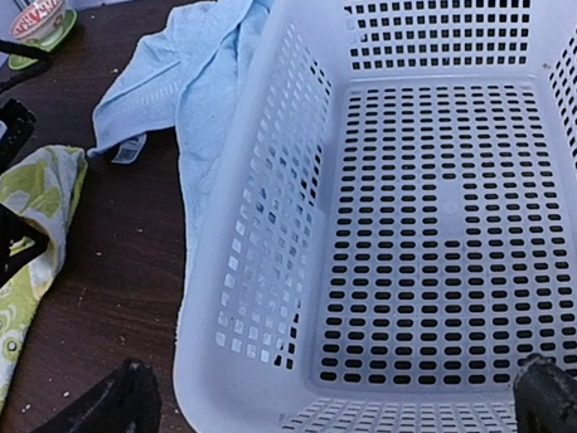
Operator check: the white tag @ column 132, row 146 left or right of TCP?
left
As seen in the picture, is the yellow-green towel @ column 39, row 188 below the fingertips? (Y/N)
N.
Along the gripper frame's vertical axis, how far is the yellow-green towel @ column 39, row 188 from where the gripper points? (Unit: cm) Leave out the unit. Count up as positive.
-8.6
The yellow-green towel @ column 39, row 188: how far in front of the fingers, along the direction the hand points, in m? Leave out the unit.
0.261
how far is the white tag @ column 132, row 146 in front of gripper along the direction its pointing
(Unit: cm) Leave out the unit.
32.2
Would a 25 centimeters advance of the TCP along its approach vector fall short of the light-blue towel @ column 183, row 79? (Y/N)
Y.
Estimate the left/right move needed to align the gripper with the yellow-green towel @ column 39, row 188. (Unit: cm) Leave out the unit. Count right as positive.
-29.6
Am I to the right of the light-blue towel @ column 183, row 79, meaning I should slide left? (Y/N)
Y.
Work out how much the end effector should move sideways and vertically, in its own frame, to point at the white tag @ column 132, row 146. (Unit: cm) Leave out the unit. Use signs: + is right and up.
(-20.6, -6.7)
